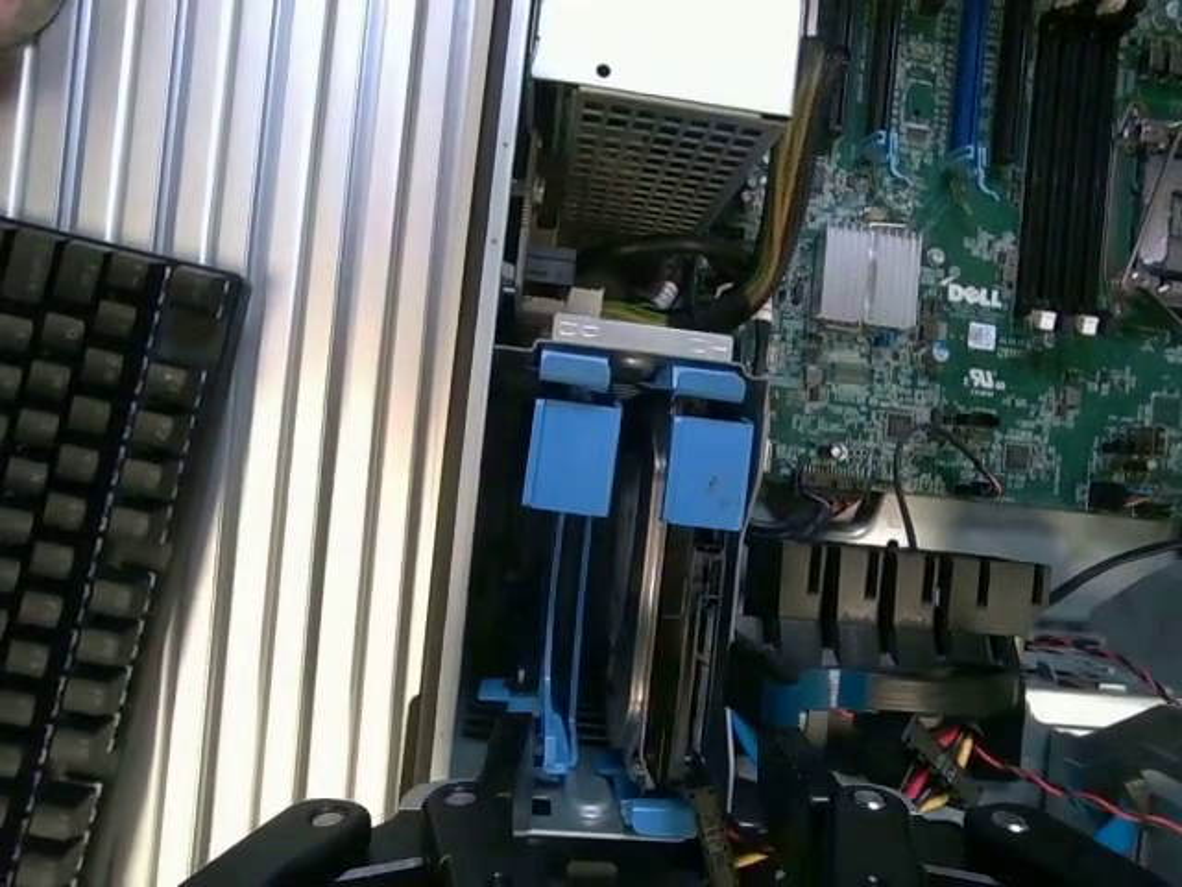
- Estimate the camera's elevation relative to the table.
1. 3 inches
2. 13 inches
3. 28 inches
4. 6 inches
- 2. 13 inches
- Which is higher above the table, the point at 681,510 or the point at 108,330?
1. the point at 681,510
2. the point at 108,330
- 1. the point at 681,510
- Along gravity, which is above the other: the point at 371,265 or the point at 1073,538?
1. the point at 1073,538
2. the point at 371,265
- 1. the point at 1073,538
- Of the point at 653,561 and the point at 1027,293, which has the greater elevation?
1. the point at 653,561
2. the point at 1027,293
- 1. the point at 653,561
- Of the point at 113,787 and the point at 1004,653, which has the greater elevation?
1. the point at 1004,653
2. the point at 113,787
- 1. the point at 1004,653
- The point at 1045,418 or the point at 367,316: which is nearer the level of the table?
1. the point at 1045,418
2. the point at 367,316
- 2. the point at 367,316
